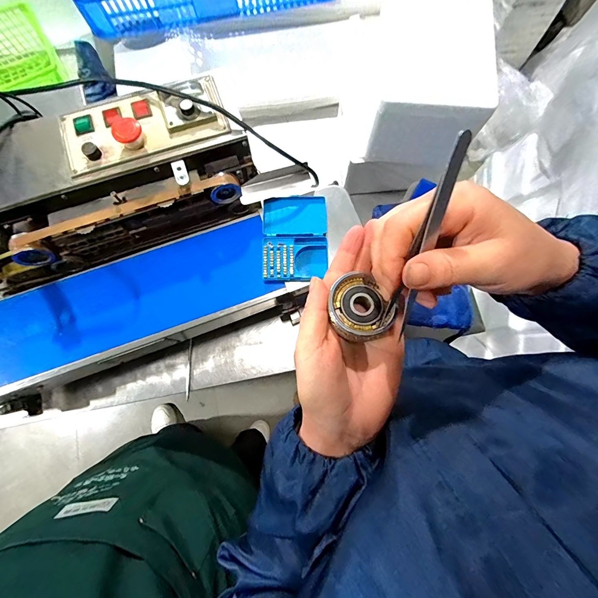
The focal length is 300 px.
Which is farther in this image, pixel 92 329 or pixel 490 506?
pixel 92 329

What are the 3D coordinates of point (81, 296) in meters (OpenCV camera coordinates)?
(-0.344, -0.004, 0.476)

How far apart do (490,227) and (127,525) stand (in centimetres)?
45.9

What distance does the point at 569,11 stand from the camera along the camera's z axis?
180.8 cm

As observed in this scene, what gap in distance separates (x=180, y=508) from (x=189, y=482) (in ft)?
0.196

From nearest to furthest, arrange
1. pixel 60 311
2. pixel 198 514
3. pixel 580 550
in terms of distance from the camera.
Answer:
pixel 580 550
pixel 198 514
pixel 60 311

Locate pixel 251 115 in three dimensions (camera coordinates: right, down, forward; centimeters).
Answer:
(-11.7, -45.3, 74.3)

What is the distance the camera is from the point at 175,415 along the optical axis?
122.6 centimetres

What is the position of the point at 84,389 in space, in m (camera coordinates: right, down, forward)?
(-0.419, 0.176, 0.588)

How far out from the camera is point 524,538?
0.148 m

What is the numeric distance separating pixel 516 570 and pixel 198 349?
56.7cm

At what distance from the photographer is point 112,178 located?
16.79 inches

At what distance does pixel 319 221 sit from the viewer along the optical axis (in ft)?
1.622

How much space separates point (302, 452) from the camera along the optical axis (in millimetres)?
212

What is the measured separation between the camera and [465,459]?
0.177m

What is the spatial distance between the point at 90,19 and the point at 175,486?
94.5 centimetres

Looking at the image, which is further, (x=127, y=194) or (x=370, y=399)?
(x=127, y=194)

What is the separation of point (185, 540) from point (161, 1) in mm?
996

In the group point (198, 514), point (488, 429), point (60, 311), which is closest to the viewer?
point (488, 429)

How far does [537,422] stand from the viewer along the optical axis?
0.174 m

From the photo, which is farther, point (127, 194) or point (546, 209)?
point (546, 209)

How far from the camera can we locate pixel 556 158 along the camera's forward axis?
3.222 feet

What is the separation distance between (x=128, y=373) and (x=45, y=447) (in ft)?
3.223
